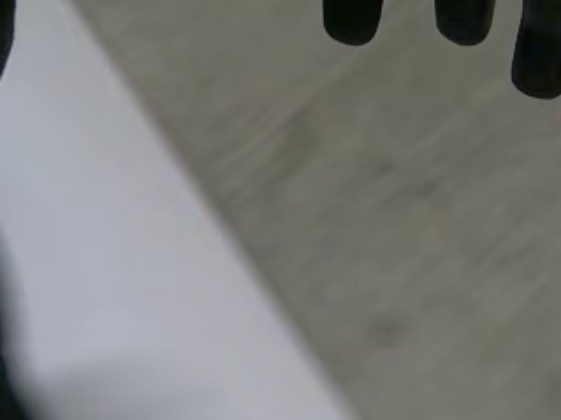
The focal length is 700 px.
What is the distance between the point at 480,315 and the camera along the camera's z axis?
0.55 m

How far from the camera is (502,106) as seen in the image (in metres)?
0.56

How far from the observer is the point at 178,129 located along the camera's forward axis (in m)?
0.67

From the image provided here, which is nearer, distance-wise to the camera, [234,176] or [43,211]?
[43,211]

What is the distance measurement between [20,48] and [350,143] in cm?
26.6

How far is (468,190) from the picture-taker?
22.06 inches

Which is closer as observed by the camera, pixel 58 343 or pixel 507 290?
pixel 58 343

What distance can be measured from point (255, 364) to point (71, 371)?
18.6 cm

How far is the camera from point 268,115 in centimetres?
63.3

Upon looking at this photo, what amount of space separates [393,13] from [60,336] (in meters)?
0.40

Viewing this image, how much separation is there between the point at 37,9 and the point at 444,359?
0.46 meters

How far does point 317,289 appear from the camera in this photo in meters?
0.60

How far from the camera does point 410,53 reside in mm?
588

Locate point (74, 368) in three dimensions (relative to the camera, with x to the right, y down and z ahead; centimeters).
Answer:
(-9.9, 7.7, 33.6)

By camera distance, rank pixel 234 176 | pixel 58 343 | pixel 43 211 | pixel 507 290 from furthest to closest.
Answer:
pixel 234 176, pixel 507 290, pixel 43 211, pixel 58 343

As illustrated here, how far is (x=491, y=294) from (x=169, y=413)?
0.29 m

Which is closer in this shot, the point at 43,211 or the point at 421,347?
the point at 43,211

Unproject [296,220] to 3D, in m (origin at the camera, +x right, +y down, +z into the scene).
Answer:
(0.015, 0.010, 0.616)

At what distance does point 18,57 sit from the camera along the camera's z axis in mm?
525

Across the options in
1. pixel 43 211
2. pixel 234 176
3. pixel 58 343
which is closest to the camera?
pixel 58 343

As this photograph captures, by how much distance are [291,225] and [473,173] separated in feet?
0.54

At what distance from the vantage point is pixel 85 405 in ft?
1.06

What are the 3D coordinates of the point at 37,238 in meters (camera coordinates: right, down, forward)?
(-0.131, 0.016, 0.385)
